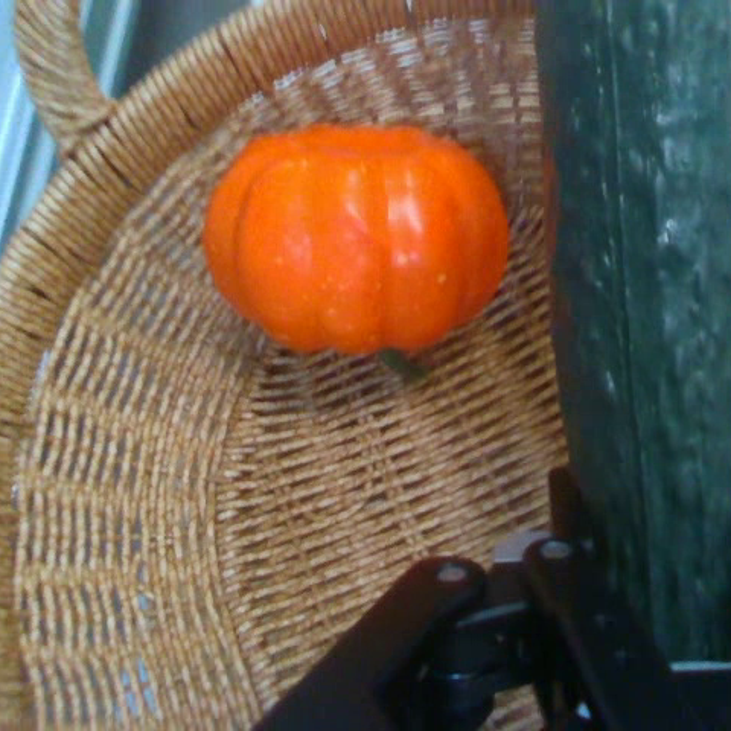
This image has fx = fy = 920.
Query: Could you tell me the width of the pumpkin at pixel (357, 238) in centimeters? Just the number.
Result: 8.1
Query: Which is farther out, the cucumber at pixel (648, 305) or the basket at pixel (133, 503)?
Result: basket
